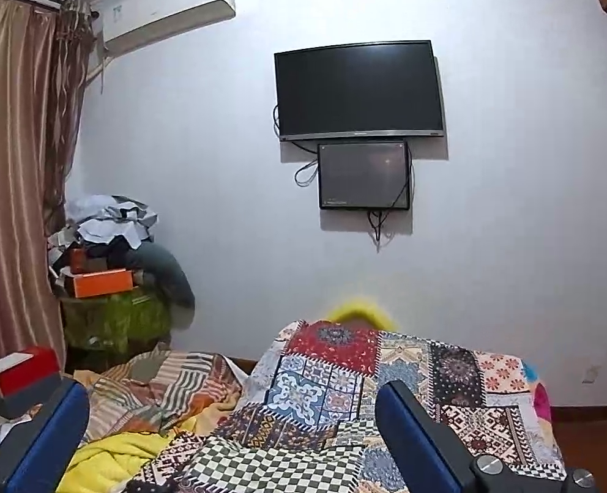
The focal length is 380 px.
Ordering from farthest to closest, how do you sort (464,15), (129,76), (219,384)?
(129,76) > (464,15) > (219,384)

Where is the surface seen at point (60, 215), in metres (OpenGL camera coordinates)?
(-1.424, 0.217, -1.916)

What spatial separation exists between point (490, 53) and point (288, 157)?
110.9 cm

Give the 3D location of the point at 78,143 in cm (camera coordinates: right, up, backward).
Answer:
(-141.7, 71.4, -208.2)

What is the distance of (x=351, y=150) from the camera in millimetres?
1582

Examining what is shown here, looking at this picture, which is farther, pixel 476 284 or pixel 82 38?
pixel 82 38

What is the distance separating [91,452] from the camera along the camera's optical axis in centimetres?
53.5

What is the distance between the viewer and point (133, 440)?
592mm

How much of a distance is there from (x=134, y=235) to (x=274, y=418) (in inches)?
51.06

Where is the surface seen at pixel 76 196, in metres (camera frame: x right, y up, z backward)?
(-1.397, 0.350, -2.046)

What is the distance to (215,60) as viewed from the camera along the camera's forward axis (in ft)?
5.868

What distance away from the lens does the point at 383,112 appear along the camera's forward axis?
152.8 cm

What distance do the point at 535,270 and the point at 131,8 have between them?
2.498 metres

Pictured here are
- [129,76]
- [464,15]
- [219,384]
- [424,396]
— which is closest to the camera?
[424,396]

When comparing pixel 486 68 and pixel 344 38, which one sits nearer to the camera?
pixel 486 68

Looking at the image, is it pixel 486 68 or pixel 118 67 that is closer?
pixel 486 68

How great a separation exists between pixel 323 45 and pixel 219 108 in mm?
615

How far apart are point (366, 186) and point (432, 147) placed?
1.162 ft

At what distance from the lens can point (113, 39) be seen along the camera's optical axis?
181.1cm

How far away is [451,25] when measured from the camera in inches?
57.01

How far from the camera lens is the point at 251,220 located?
1.822 m

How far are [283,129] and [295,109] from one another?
106mm

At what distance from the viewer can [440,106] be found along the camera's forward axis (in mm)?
1462
